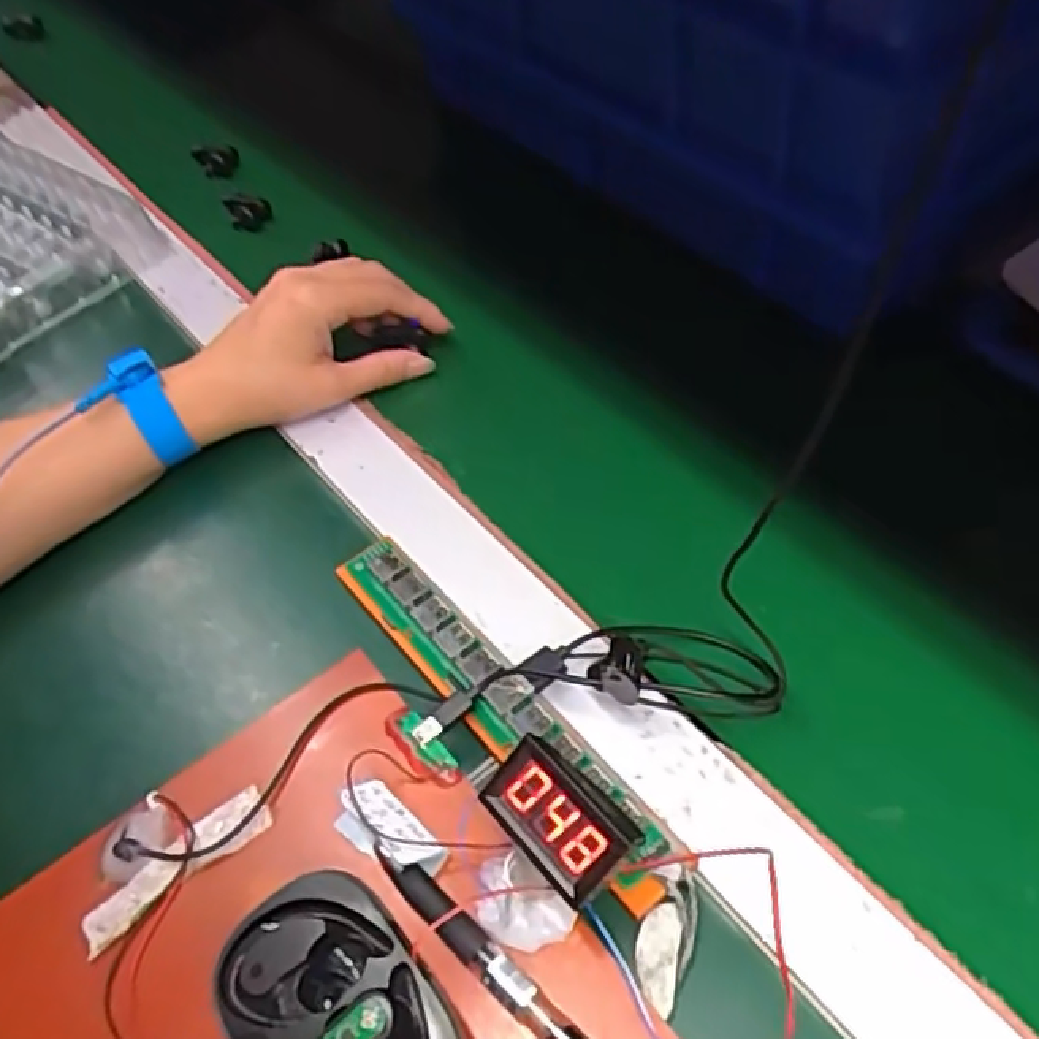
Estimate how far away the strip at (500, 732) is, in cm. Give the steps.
Edges: (363, 552), (665, 895)
Physical span: about 18.4 cm
Span in pixels = sqrt((665 - 363)^2 + (895 - 552)^2) = 457 px
Focal length: about 920 px
Depth = focal length * physical span / span in pixels = 920 * 18.4 / 457 = 37.0 cm
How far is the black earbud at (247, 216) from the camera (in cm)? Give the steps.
Edges: (224, 207), (271, 207)
Physical span: about 3.2 cm
Span in pixels = 271 - 224 = 47 px
Depth = focal length * physical span / span in pixels = 920 * 3.2 / 47 = 62.6 cm
